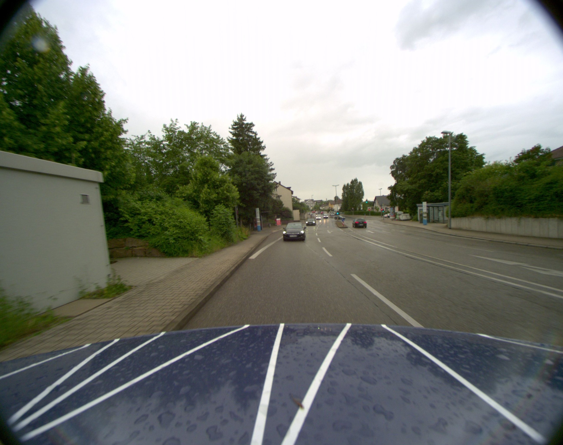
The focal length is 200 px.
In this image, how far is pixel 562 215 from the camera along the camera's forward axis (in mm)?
11030

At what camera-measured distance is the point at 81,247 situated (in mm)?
4230

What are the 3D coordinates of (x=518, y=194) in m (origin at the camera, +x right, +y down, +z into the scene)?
(16.01, -2.06, 13.40)

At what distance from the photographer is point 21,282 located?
10.7 feet

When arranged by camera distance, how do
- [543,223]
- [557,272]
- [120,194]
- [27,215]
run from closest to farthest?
[27,215]
[557,272]
[120,194]
[543,223]

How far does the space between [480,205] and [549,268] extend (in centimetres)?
1430

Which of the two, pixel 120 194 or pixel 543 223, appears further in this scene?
pixel 543 223

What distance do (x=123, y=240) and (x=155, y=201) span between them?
9.79 ft

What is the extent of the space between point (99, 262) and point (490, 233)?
79.0 ft

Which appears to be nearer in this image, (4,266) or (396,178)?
(4,266)

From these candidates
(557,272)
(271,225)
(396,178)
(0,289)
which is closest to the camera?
(0,289)

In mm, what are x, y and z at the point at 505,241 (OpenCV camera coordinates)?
(13982, 1027, 12402)

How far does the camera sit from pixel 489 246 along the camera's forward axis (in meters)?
11.1

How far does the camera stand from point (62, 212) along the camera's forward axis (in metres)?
3.91

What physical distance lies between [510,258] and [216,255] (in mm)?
12325

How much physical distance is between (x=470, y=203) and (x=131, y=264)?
26.7 m

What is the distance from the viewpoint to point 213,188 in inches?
620

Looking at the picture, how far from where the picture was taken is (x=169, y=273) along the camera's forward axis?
6447 millimetres

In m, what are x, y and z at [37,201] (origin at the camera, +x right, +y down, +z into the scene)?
(-4.37, -0.41, 3.53)

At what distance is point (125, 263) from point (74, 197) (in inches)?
182

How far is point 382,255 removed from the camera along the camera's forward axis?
904 cm

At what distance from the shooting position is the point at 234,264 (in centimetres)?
737

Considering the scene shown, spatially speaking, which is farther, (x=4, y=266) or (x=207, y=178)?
(x=207, y=178)
